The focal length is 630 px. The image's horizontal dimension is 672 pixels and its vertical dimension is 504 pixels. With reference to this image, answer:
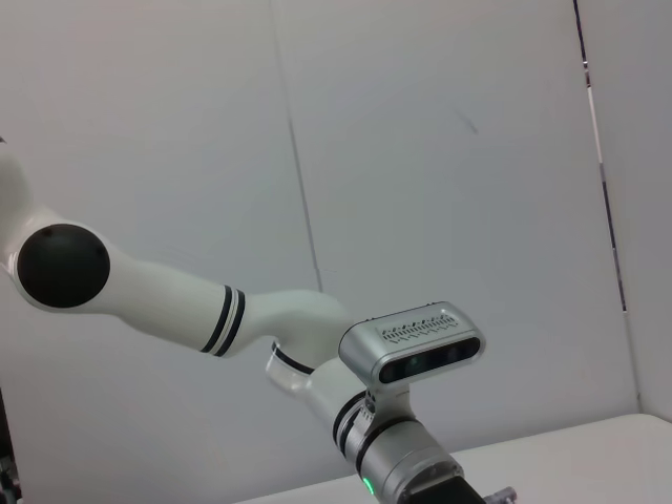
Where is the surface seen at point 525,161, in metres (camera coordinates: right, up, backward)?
(0.236, 0.120, -0.826)

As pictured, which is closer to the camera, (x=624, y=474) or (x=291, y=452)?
(x=624, y=474)

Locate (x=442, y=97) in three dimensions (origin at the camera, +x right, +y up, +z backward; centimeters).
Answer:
(12.6, 19.9, -81.2)

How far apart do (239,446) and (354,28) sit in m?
0.548

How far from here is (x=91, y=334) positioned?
791 mm

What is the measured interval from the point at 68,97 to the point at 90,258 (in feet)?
1.411

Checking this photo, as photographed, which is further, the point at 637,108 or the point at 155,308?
the point at 637,108

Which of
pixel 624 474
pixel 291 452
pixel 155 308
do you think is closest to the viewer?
pixel 155 308

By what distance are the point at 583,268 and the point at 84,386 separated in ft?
2.144

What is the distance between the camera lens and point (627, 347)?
852 millimetres

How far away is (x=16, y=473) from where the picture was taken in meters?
0.806

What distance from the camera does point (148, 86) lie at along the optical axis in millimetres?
780

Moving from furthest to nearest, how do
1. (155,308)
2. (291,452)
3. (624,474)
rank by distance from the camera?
(291,452) → (624,474) → (155,308)

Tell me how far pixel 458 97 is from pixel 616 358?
1.325 feet

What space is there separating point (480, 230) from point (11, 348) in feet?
1.977

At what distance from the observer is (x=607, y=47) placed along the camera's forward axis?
0.787 meters

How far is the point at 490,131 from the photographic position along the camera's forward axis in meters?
0.820

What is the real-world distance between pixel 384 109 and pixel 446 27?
12.8cm

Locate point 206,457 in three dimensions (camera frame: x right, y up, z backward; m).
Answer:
(-0.174, -0.259, -0.813)

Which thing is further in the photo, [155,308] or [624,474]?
[624,474]

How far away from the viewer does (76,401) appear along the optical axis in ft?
2.605

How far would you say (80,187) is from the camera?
77.7cm

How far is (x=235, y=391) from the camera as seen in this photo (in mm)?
813
